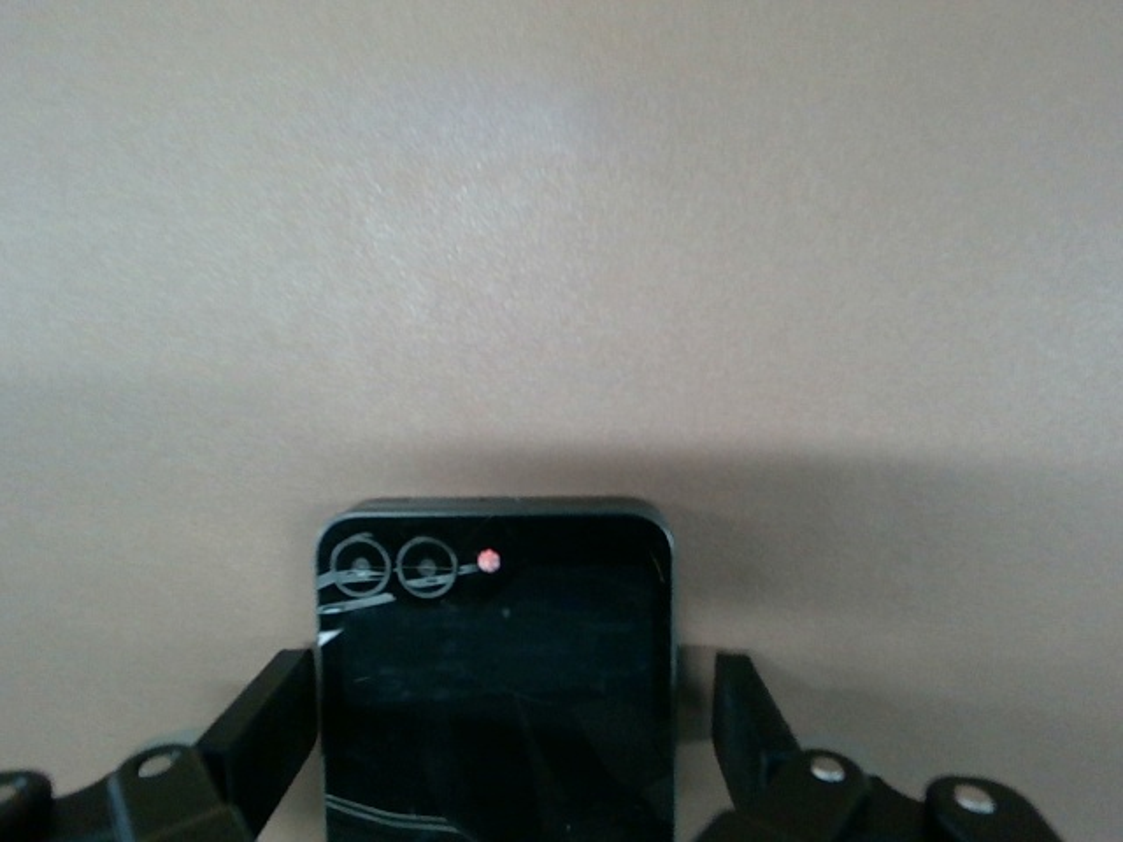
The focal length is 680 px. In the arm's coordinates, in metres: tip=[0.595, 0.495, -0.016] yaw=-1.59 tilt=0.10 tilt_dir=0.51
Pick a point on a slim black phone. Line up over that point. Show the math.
Slim black phone: at (497, 648)
Where the gripper would land: (521, 670)
Error right in the picture ≈ -0.001 m
Error up in the picture ≈ 0.017 m
Picture right, in the arm's axes = (cos(yaw), sin(yaw)) = (cos(-1.59), sin(-1.59)) = (-0.019, -1.000)
Picture up, in the arm's axes = (-sin(yaw), cos(yaw)) = (1.000, -0.019)
Move = error right * picture right + error up * picture up = -0.001 * (-0.019, -1.000) + 0.017 * (1.000, -0.019) = (0.017, 0.001) m
New position = tip + move = (0.595, 0.495) + (0.017, 0.001) = (0.612, 0.496) m
Distance to move = sqrt(0.017^2 + 0.001^2) = 0.017 m
Lined up before moving (within 0.02 m)? 0.017 < 0.02, so yes
